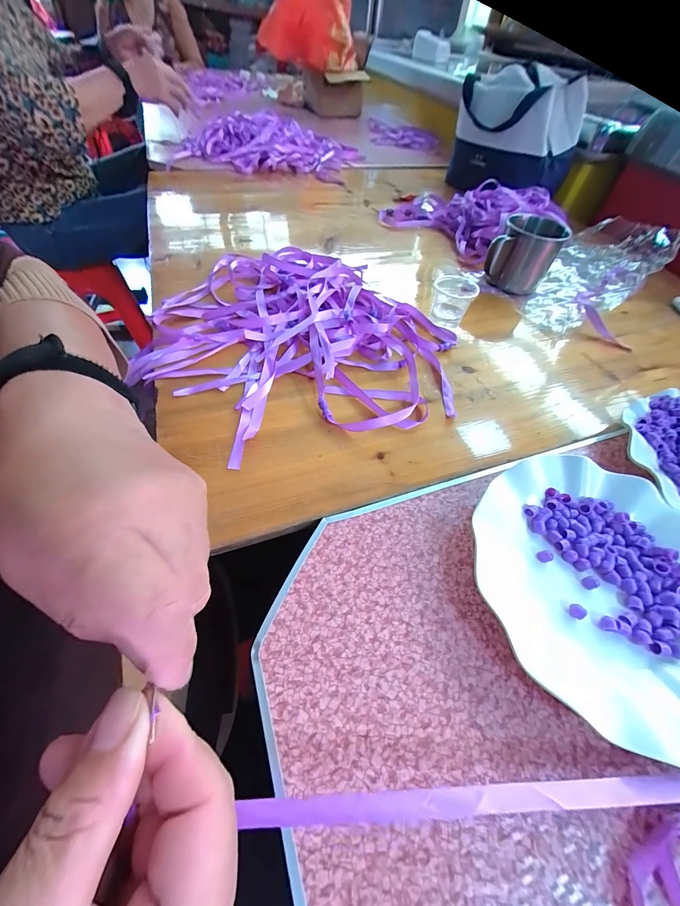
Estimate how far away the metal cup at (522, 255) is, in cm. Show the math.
Edges: (550, 217), (502, 292)
Physical size ≈ 12.6 cm
Size in pixels = √((550 − 502)² + (292 − 217)²) = 89 px
Focal length ≈ 320 px
Distance = focal length × physical size / size in pixels = 320 × 12.6 / 89 = 45.3 cm
